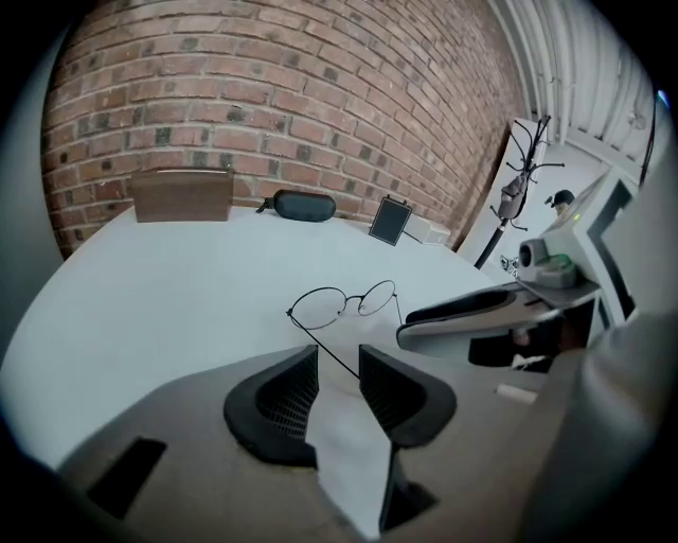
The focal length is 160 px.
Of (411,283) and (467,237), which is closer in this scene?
(411,283)

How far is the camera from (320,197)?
1.274 feet

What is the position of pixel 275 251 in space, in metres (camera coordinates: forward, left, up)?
(0.250, 0.102, 0.026)

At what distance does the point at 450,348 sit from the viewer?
8.5 centimetres

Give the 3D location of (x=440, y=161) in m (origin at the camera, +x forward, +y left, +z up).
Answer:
(0.597, -0.476, 0.499)

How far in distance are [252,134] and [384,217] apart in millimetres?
401

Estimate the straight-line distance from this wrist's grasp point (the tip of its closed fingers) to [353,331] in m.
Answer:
0.06

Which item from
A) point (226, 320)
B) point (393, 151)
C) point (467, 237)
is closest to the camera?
point (226, 320)

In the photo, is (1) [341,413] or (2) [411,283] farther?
(2) [411,283]

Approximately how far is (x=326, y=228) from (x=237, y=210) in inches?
9.05

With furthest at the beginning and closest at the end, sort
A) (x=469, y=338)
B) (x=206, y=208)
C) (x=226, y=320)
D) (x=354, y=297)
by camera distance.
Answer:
(x=206, y=208) > (x=354, y=297) > (x=226, y=320) > (x=469, y=338)

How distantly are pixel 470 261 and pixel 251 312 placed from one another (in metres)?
1.49

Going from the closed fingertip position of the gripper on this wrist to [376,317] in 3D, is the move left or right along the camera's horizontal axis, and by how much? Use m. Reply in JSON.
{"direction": "right", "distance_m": 0.040}

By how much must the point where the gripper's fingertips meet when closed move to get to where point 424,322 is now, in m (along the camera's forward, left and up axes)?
(-0.003, -0.056, 0.012)

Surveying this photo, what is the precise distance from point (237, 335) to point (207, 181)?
27.9 cm

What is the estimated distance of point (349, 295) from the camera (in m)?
0.21

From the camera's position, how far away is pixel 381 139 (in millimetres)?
434

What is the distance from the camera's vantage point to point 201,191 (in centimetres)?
22.3

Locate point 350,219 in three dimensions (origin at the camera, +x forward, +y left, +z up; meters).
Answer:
(0.576, -0.042, 0.180)

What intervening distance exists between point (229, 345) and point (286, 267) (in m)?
0.13

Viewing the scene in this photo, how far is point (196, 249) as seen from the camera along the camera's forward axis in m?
0.19

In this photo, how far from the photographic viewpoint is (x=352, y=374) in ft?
0.41

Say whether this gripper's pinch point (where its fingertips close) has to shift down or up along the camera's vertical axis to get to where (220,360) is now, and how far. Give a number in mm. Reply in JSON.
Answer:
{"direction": "down", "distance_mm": 21}

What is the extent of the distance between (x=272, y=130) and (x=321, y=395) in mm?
500

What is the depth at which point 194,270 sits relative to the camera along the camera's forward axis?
0.16 metres

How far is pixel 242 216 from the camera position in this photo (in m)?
0.32
